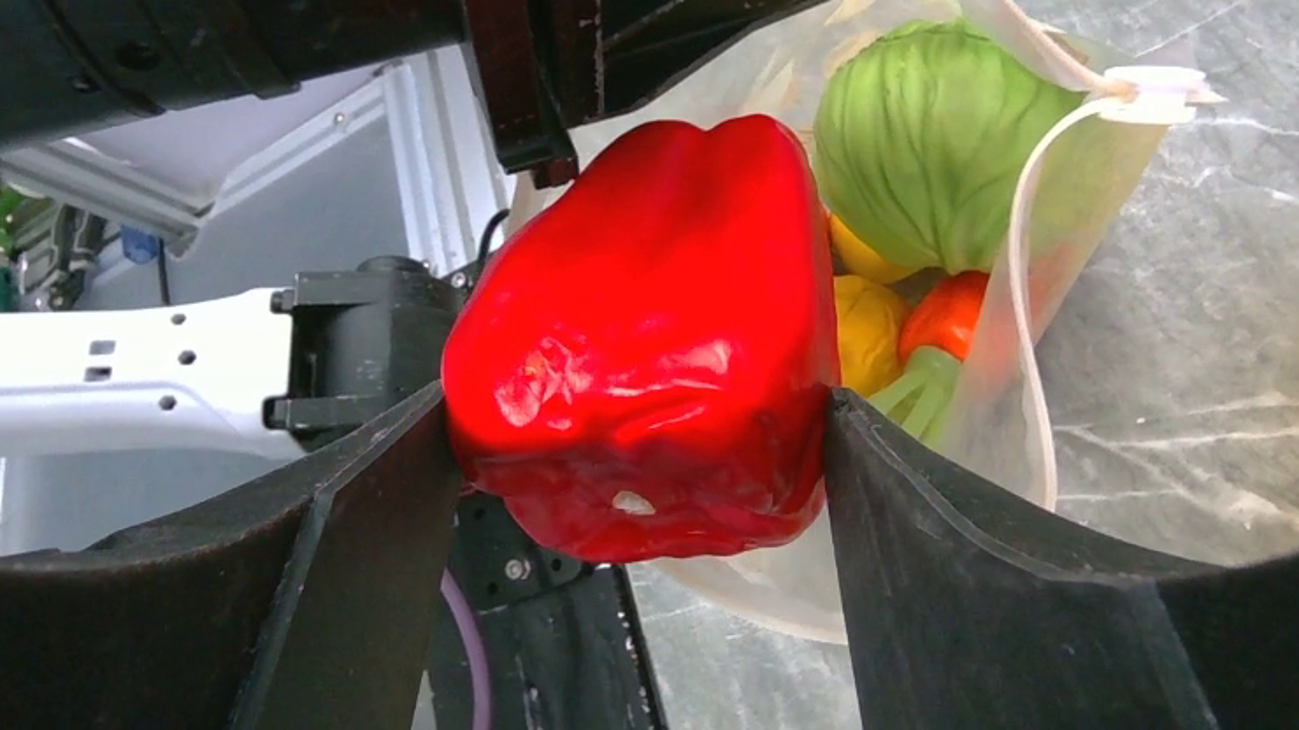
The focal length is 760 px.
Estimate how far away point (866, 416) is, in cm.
12.3
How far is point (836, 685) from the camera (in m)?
0.332
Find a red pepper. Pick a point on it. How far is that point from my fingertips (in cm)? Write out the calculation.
Where the fingertips would meet: at (644, 401), depth ≈ 14.9 cm
Red pepper: at (645, 327), depth ≈ 12.1 cm
Forward = object depth - fingertip depth = 12.1 - 14.9 = -2.8 cm
Right of the fingertips ≈ 0.1 cm
Down from the fingertips ≈ -1.5 cm
Straight-line distance = sqrt(forward^2 + right^2 + down^2) = sqrt((-2.8)^2 + 0.1^2 + (-1.5)^2) = 3.2 cm
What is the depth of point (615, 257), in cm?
13.2
